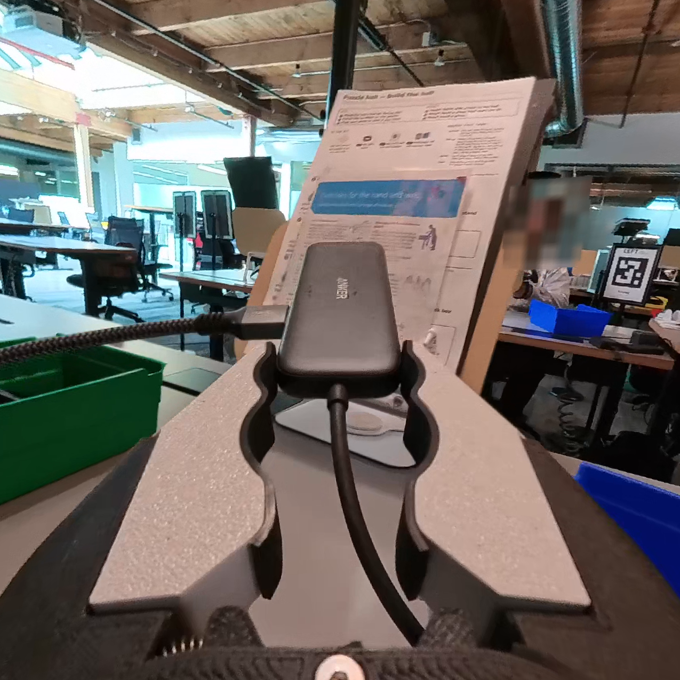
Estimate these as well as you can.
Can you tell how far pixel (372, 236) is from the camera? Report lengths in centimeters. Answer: 57.3 cm
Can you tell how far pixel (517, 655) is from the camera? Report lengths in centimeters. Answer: 5.3 cm
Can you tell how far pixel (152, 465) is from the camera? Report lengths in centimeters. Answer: 8.2 cm
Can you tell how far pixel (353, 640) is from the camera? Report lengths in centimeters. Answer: 28.0 cm
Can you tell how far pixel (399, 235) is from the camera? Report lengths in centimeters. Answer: 55.7 cm
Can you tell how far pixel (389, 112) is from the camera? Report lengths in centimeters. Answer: 65.2 cm
